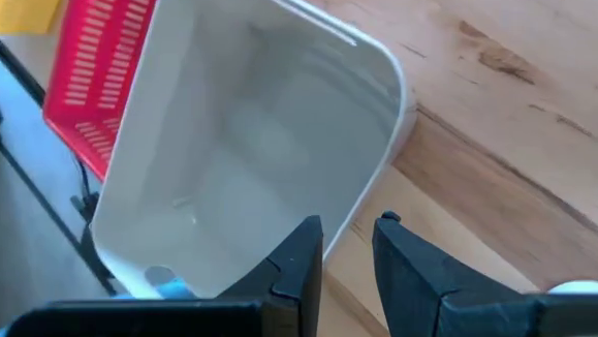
Is it the spot at (x=128, y=194) or the spot at (x=437, y=210) that's farther from the camera? Use a full sentence.
Between the spot at (x=128, y=194) and the spot at (x=437, y=210), the object deeper in the scene is the spot at (x=128, y=194).
Distance of the spot at (x=172, y=248) from the lens? Use a full sentence.
Along the camera's viewing axis, the spot at (x=172, y=248) is 26.4 centimetres out.
Now determine: the spot at (x=190, y=231) or the spot at (x=163, y=20), which is farther from the camera? Use a full sentence.
Between the spot at (x=190, y=231) and the spot at (x=163, y=20), the greater distance from the camera belongs to the spot at (x=190, y=231).
